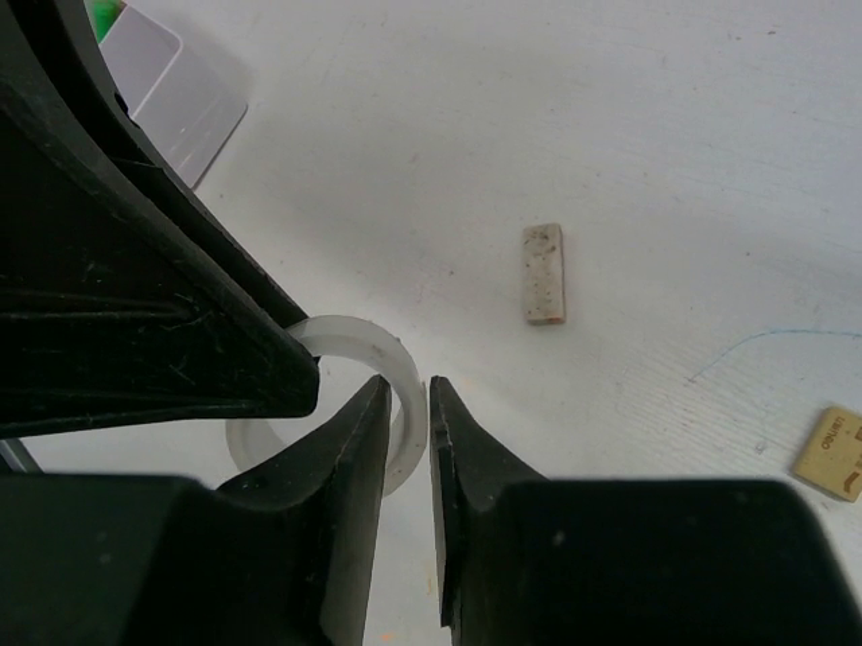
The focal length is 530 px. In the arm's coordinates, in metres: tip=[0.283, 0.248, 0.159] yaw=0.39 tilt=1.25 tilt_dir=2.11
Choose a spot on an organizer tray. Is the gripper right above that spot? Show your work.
Organizer tray: pixel (175, 81)
Going straight down, the gripper lands at: (409, 389)
Error right in the picture: about -0.227 m
Error up in the picture: about 0.259 m
Picture right, in the arm's axes = (cos(yaw), sin(yaw)) = (cos(0.39), sin(0.39)) = (0.925, 0.380)
Picture up, in the arm's axes = (-sin(yaw), cos(yaw)) = (-0.380, 0.925)
Move = error right * picture right + error up * picture up = -0.227 * (0.925, 0.380) + 0.259 * (-0.380, 0.925) = (-0.308, 0.153) m
Goal = tip + move = (0.283, 0.248) + (-0.308, 0.153) = (-0.025, 0.401) m
Length of the move = sqrt((-0.308)^2 + 0.153^2) = 0.344 m
Lined up (within 0.02 m)? 0.344 >= 0.02, so no
